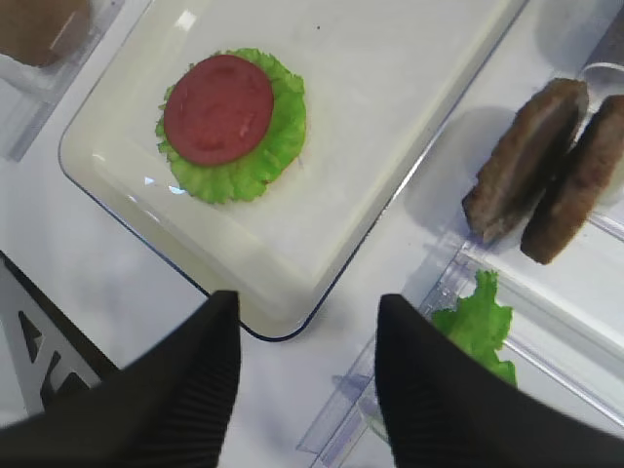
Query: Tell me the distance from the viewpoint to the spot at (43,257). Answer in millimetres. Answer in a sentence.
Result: The spot at (43,257) has a depth from the camera of 403 millimetres.
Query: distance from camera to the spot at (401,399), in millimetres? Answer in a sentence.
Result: The camera sees the spot at (401,399) at a depth of 98 millimetres.
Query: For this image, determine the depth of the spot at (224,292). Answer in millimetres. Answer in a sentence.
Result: The spot at (224,292) has a depth from the camera of 115 millimetres.
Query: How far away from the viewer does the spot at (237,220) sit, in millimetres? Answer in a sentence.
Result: The distance between the camera and the spot at (237,220) comes out to 354 millimetres.
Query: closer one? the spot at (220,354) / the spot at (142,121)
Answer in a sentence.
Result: Of the spot at (220,354) and the spot at (142,121), the camera is closer to the spot at (220,354).
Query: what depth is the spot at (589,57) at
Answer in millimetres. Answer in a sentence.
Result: From the viewpoint of this photo, the spot at (589,57) is 304 millimetres away.
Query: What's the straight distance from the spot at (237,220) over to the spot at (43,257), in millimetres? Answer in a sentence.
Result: In the real scene, the spot at (237,220) and the spot at (43,257) are separated by 179 millimetres, point to point.
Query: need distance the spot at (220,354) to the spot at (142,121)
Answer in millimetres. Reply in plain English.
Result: Straight-line distance, the spot at (220,354) to the spot at (142,121): 339 millimetres.
